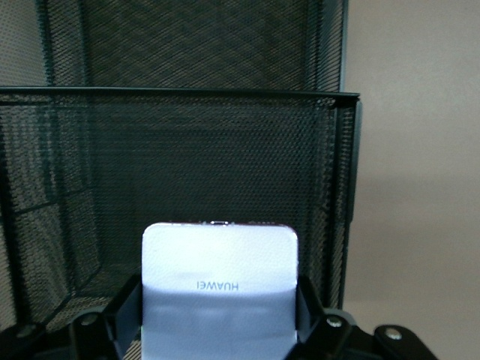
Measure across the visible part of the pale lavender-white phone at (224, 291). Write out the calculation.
Real size ≈ 7.4 cm
Edges: (143, 291), (295, 291)
Size in pixels = 295 − 143 = 152 px
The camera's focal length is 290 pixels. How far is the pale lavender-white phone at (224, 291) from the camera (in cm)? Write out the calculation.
Distance = focal length × real size ÷ size in pixels = 290 × 7.4 ÷ 152 = 14.1 cm
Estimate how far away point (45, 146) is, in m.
0.248
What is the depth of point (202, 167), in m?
0.337
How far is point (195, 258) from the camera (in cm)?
14.2
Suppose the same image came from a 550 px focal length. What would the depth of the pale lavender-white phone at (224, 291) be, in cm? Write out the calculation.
Distance = focal length × real size ÷ size in pixels = 550 × 7.4 ÷ 152 = 26.8 cm
